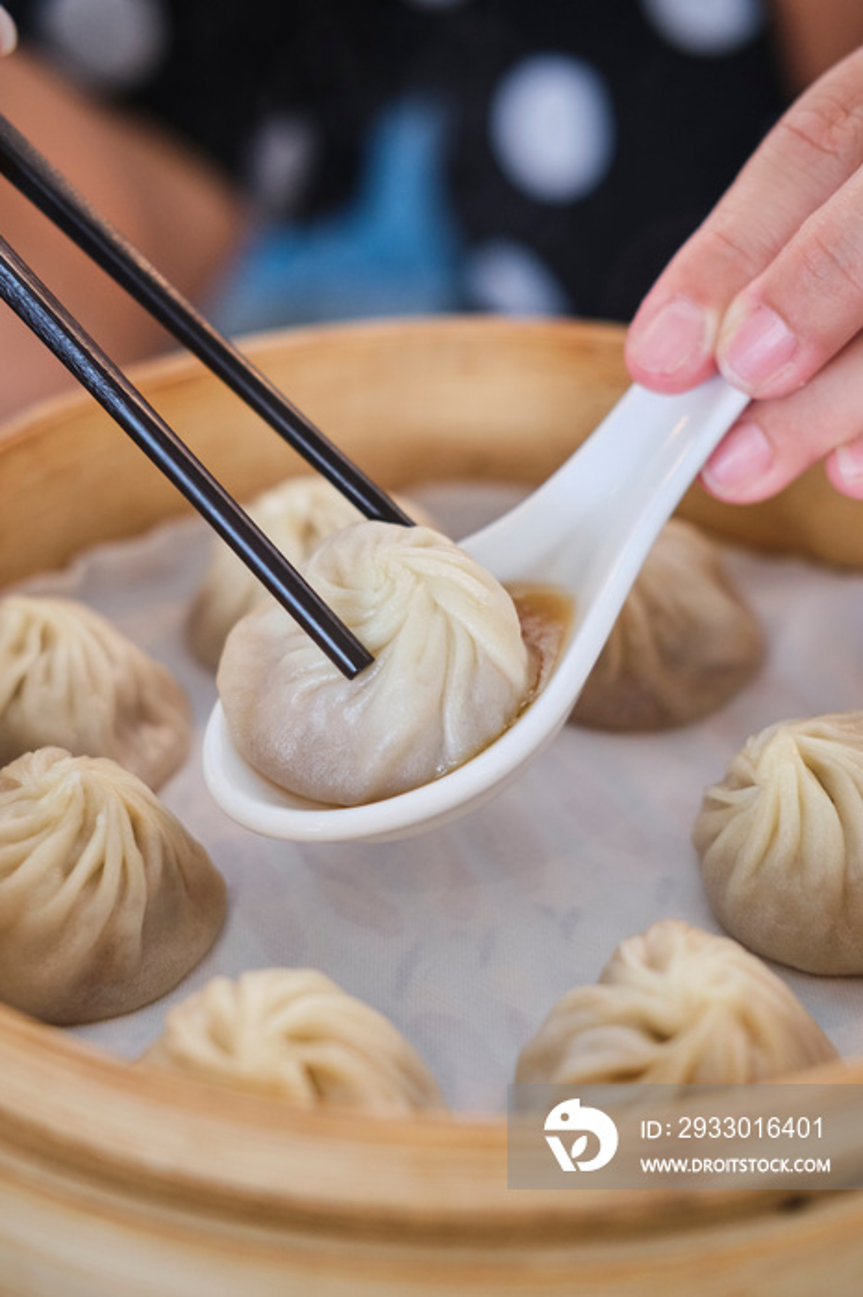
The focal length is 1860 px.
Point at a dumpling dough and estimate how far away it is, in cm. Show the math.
Location: (675, 1019)
Endpoints: (526, 1045), (800, 1008)
Apparent size = sqrt((800 - 526)^2 + (1045 - 1008)^2) = 276 px
Actual size: about 4.0 cm
Depth = focal length * actual size / apparent size = 1860 * 4.0 / 276 = 27.0 cm
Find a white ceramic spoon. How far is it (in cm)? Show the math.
Location: (526, 549)
Endpoints: (308, 838), (734, 390)
Apparent size = sqrt((734 - 308)^2 + (838 - 390)^2) = 618 px
Actual size: about 11.1 cm
Depth = focal length * actual size / apparent size = 1860 * 11.1 / 618 = 33.4 cm
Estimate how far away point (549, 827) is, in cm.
33.8
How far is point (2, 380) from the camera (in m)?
0.505
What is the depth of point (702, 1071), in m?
0.266
